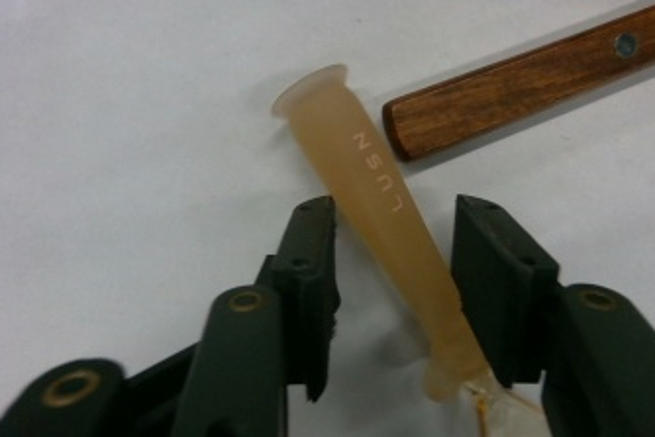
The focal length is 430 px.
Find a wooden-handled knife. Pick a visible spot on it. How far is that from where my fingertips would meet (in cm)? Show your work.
Where the fingertips would meet: at (396, 230), depth ≈ 11.4 cm
Wooden-handled knife: at (475, 102), depth ≈ 10.5 cm
Forward = object depth − fingertip depth = 10.5 − 11.4 = -0.9 cm
Right of the fingertips ≈ 1.9 cm
Down from the fingertips ≈ -3.2 cm
Total distance = √(forward² + right² + down²) = √((-0.9)² + 1.9² + (-3.2)²) = 3.8 cm
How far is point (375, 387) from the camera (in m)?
0.109
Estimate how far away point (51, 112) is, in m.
0.111
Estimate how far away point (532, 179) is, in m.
0.113
